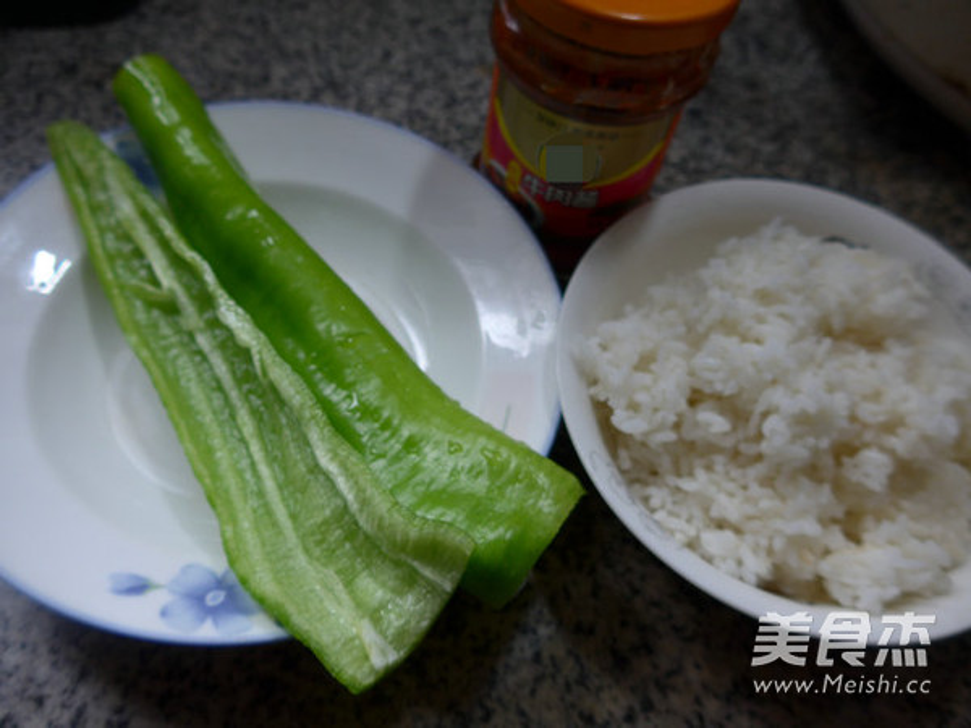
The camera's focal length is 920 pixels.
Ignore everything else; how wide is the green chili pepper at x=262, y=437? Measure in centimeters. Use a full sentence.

The breadth of the green chili pepper at x=262, y=437 is about 4.5 centimeters.

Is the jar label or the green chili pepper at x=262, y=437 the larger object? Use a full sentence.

Taking the green chili pepper at x=262, y=437 and the jar label at their real sizes, the bigger is the green chili pepper.

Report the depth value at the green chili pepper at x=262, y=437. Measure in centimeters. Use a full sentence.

From the viewpoint of this photo, the green chili pepper at x=262, y=437 is 30.5 centimeters away.

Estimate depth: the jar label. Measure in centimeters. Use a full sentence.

The jar label lies at roughly 33.3 centimeters from the camera.

